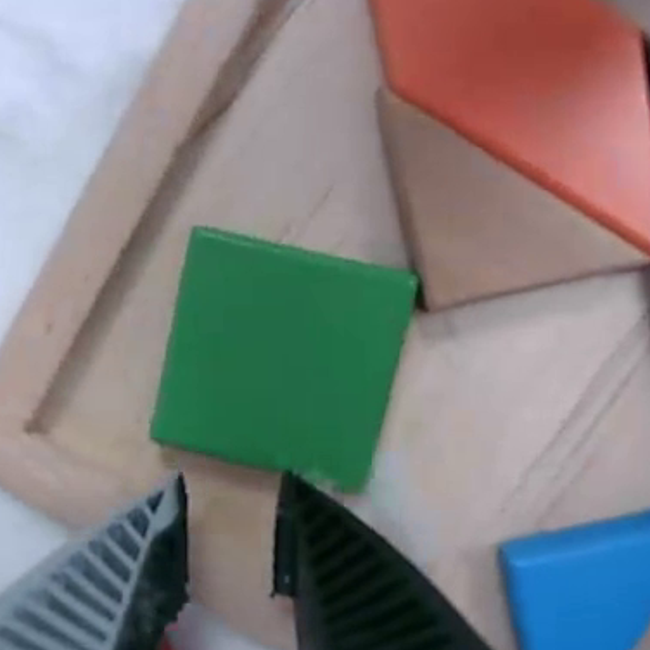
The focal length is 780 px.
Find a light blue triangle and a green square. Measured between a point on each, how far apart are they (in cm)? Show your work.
Light blue triangle: pixel (597, 592), depth ~ 12.4 cm
Green square: pixel (286, 350), depth ~ 12.4 cm
Difference across the image ~ 6.3 cm
Depth difference = 12.4 - 12.4 = 0.0 cm
Distance = sqrt(difference across the image**2 + depth difference**2) = sqrt(6.3**2 + 0.0**2) = 6.3 cm
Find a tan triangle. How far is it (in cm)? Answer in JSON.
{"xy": [486, 222], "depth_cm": 11.8}
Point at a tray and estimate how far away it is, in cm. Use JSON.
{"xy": [87, 239], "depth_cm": 12.5}
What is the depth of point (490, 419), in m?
0.128
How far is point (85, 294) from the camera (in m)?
0.126
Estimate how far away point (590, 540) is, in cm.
12.5
